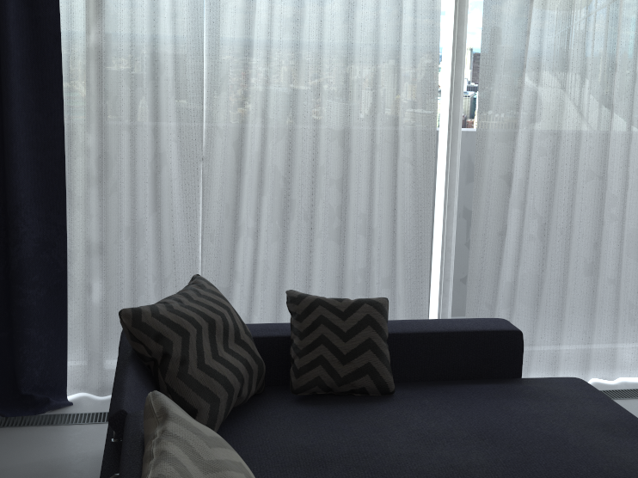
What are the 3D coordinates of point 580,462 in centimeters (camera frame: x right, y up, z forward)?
(83, -70, 250)

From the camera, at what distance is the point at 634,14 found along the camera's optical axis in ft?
12.0

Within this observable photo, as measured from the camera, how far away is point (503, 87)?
3.62m

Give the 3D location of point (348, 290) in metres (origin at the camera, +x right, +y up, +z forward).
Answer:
(0.14, -0.24, 3.71)

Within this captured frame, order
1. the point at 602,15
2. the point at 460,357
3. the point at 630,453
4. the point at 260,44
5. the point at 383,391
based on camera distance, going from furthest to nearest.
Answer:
the point at 602,15, the point at 260,44, the point at 460,357, the point at 383,391, the point at 630,453

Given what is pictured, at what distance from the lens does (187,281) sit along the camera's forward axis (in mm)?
3535

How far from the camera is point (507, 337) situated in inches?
125

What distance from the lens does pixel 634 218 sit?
12.7 feet

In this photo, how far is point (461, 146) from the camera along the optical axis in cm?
384

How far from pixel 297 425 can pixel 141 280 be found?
1233mm

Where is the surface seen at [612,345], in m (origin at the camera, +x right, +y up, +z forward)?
(1.49, -0.54, 3.97)

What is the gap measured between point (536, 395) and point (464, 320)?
428 millimetres

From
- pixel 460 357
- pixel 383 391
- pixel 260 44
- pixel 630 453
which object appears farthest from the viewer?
pixel 260 44

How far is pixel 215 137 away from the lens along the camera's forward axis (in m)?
3.42

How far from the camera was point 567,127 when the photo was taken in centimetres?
372

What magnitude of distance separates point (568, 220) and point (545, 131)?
1.50 feet

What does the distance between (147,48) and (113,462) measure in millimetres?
1884

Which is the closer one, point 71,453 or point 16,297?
point 71,453

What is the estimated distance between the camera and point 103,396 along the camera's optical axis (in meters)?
3.56

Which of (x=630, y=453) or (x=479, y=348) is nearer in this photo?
(x=630, y=453)

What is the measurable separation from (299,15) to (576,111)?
143 cm

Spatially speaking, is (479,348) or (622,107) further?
(622,107)

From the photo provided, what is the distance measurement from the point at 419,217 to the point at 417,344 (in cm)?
79
